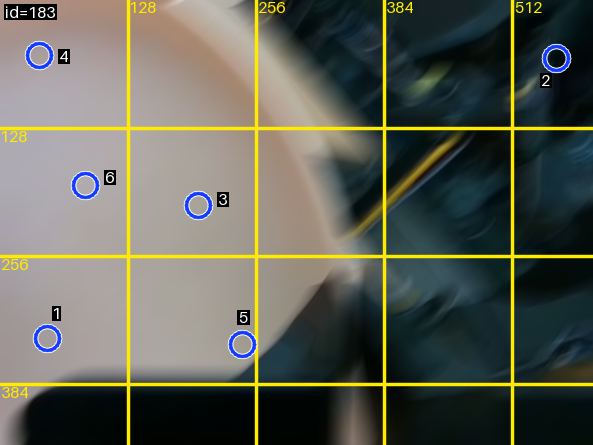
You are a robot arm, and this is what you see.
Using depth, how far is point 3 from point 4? 7.0 cm
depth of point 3 13.2 cm
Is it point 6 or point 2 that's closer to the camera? point 6
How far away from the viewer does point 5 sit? 13.0 cm
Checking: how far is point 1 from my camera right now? 14.6 cm
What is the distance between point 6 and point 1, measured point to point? 5.9 cm
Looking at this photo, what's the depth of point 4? 12.9 cm
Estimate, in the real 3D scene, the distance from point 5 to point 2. 22.0 cm
